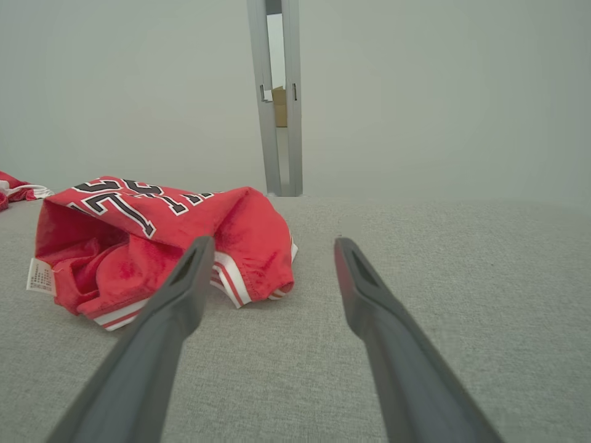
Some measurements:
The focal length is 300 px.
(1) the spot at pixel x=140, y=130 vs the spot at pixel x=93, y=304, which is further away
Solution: spot at pixel x=140, y=130
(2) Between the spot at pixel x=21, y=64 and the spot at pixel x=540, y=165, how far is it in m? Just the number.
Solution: 1.276
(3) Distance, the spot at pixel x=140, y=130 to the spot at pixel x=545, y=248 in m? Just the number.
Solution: 0.827
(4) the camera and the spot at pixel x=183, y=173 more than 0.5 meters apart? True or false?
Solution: True.
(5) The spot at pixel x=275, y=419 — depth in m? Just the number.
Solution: 0.187
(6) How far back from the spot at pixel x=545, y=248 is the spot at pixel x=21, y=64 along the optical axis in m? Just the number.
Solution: 0.346
